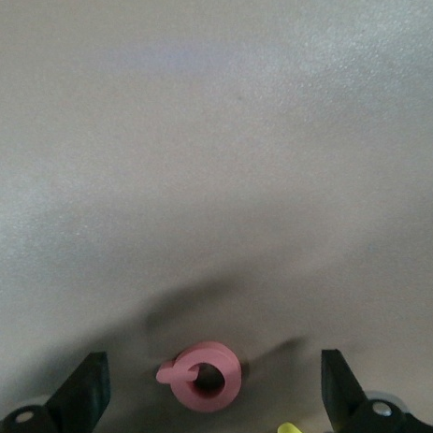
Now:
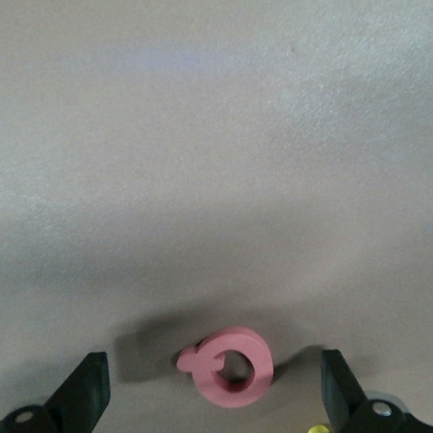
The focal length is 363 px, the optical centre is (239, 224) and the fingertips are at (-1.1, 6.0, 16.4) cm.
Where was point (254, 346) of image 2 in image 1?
[225, 359]
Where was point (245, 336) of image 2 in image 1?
[216, 350]
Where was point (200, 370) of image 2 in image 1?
[177, 381]
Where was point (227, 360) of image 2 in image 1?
[201, 371]
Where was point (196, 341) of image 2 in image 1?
[173, 356]
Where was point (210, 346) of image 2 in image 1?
[185, 360]
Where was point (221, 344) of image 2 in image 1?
[195, 357]
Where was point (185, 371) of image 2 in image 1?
[164, 383]
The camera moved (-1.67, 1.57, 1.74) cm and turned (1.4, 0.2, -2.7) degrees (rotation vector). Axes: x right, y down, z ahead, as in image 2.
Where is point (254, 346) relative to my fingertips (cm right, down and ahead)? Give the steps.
Match in image 1: (225, 359)
Lens distortion: small
Without the rotation = (225, 359) rotated by (-1.4, -0.2, 2.7) degrees = (217, 368)
Shift in x = 217 − 254 = -37 px
Pixels from centre = 217 − 239 = -22 px
Depth = (focal length × move right − pixels from centre × move ahead) / shift = (363 × (-1.67) − (-22) × 1.74) / (-37) = (-606.21 − (-38.28)) / (-37) = -567.93 / (-37) = 15.3 cm
Right of the camera = (x − centre x) × depth / focal length = (254 − 239) × 15.3 / 363 = 0.6 cm
Down from the camera = (y − centre y) × depth / focal length = (346 − 224) × 15.3 / 363 = 5.1 cm
From the fingertips = (right, down, depth) − fingertips = (0.6, 5.1, 15.3) − (-1.1, 6.0, 16.4) = (1.7, -0.9, -1.1) cm
Would closing now pinch that exact spot? yes
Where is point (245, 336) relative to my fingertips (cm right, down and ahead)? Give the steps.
Match in image 1: (216, 350)
Lens distortion: small
Without the rotation = (216, 350) rotated by (-1.4, -0.2, 2.7) degrees = (208, 359)
Shift in x = 208 − 245 = -37 px
Pixels from centre = 208 − 239 = -31 px
Depth = (focal length × move right − pixels from centre × move ahead) / shift = (363 × (-1.67) − (-31) × 1.74) / (-37) = (-606.21 − (-53.94)) / (-37) = -552.27 / (-37) = 14.9 cm
Right of the camera = (x − centre x) × depth / focal length = (245 − 239) × 14.9 / 363 = 0.2 cm
Down from the camera = (y − centre y) × depth / focal length = (336 − 224) × 14.9 / 363 = 4.6 cm
From the fingertips = (right, down, depth) − fingertips = (0.2, 4.6, 14.9) − (-1.1, 6.0, 16.4) = (1.3, -1.4, -1.5) cm
Would closing now pinch that exact spot? maybe
